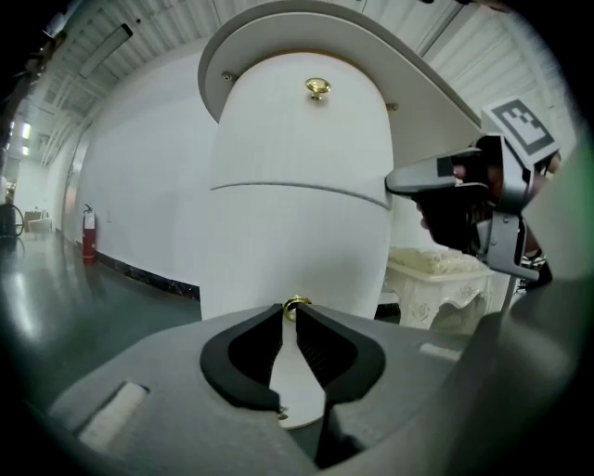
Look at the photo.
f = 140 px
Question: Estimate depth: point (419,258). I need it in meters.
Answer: around 0.209 m

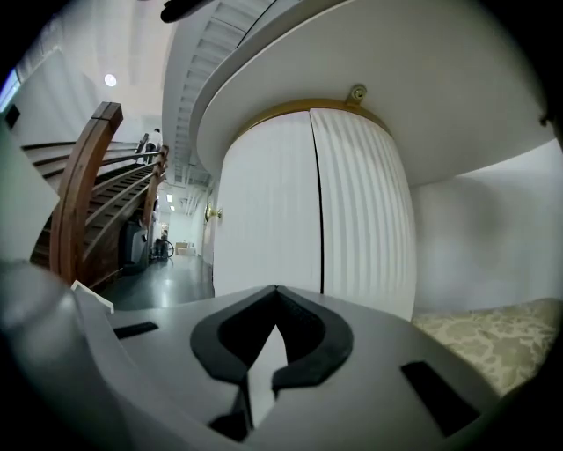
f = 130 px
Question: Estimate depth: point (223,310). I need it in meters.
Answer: around 0.063 m

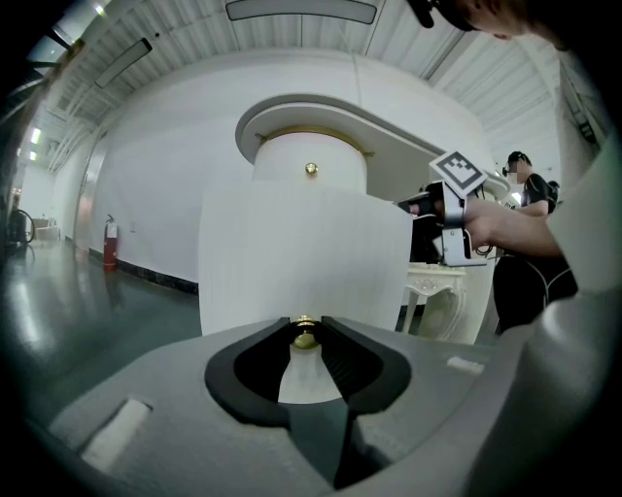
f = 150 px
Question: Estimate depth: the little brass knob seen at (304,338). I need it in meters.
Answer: around 0.097 m

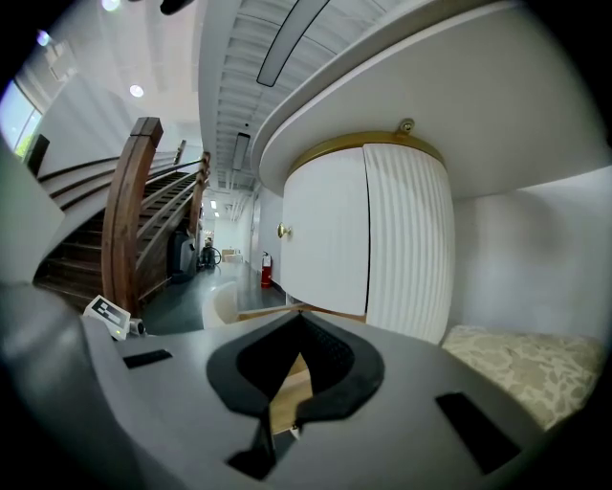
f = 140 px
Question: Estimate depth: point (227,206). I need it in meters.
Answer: around 3.800 m

